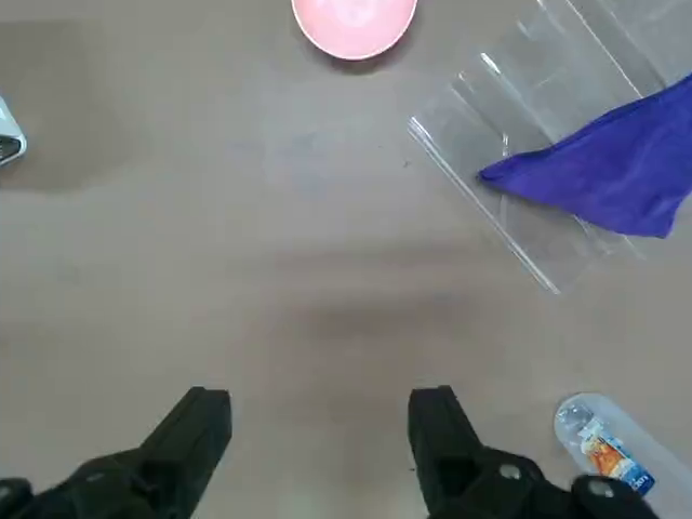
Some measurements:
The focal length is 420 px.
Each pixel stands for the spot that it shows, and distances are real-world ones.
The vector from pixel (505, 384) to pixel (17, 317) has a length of six hundred seventy-nine millimetres.
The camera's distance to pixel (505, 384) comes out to five hundred seventy-five millimetres.
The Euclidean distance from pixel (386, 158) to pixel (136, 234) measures three hundred thirty-nine millimetres.
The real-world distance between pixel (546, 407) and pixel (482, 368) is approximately one hundred nine millimetres.
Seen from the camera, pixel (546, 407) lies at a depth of five hundred seventy-nine millimetres.
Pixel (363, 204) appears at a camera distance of five hundred thirty-three millimetres.
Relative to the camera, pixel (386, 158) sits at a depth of five hundred twenty-one millimetres.
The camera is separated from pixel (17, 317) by five hundred seventy-one millimetres.
